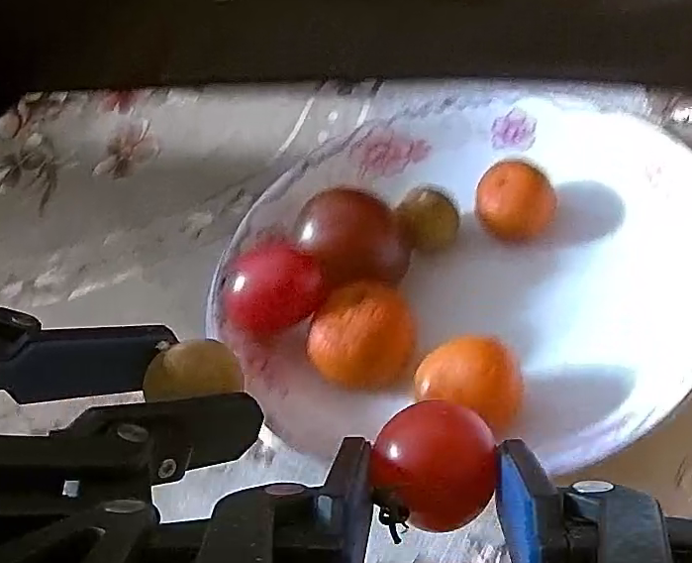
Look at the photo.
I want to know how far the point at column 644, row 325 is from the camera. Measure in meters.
Around 0.229 m.
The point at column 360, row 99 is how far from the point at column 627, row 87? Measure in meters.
Roughly 0.130 m in a straight line.
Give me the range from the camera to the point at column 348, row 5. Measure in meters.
I'd estimate 0.337 m.
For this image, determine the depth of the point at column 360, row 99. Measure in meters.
Roughly 0.357 m from the viewpoint.
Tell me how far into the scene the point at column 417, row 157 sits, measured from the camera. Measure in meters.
0.310 m.
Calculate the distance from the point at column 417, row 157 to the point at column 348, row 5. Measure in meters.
Looks like 0.089 m.
